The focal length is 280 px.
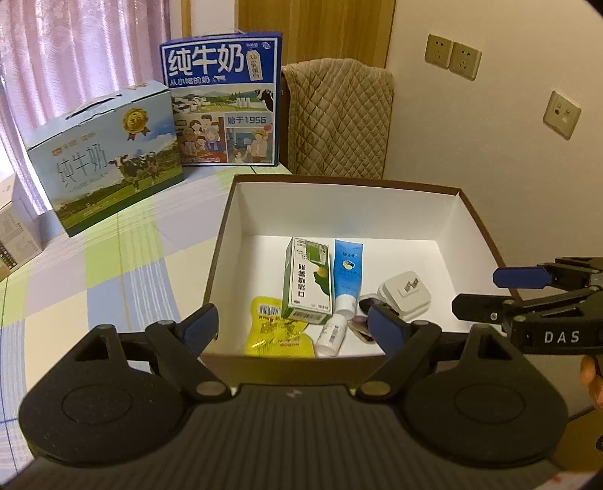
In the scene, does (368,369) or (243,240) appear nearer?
(368,369)

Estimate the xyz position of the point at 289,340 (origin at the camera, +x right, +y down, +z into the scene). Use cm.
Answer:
(-0.6, 11.3, 30.5)

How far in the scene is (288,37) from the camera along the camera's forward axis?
0.541 meters

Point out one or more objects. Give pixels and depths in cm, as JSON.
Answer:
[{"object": "blue tube", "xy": [349, 269], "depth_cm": 40.1}, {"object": "checked tablecloth", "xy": [94, 279], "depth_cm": 36.7}, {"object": "yellow packet", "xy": [277, 332], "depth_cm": 31.6}, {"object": "green-and-white carton", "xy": [309, 280], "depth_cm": 35.0}, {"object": "white charger plug", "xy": [405, 296], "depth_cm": 34.7}, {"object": "small white bottle", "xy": [332, 334], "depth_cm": 31.3}]

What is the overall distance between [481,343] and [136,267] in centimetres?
44.4

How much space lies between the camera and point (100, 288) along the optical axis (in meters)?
0.357

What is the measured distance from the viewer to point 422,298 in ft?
1.139

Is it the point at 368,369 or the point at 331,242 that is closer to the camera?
the point at 368,369

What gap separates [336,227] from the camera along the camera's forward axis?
437mm

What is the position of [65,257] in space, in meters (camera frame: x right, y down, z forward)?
(-0.419, 0.032, 0.387)

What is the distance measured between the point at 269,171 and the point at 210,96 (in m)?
0.200

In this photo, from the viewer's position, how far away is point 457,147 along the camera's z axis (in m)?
0.681

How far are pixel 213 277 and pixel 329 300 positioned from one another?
15.0cm

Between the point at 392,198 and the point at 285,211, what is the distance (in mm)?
159

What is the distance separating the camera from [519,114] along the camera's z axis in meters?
0.475

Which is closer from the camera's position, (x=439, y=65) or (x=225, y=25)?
(x=225, y=25)

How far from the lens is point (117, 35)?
0.811 m

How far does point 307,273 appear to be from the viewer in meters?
0.357
